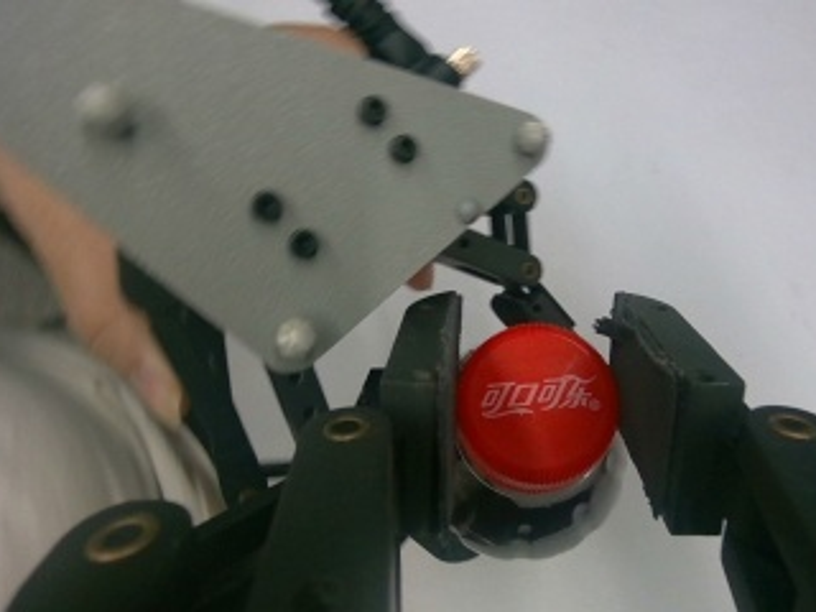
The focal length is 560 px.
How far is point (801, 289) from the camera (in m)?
0.31
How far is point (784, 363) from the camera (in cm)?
29.3
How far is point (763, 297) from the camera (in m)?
0.31
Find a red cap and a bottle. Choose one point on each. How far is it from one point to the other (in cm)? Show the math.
Red cap: at (536, 393), depth ≈ 11.0 cm
Bottle: at (536, 475), depth ≈ 10.8 cm
Gap in the image plane ≈ 1.6 cm
Depth gap = 11.0 − 10.8 = 0.2 cm
Distance = √(gap in the image plane² + depth gap²) = √(1.6² + 0.2²) = 1.6 cm
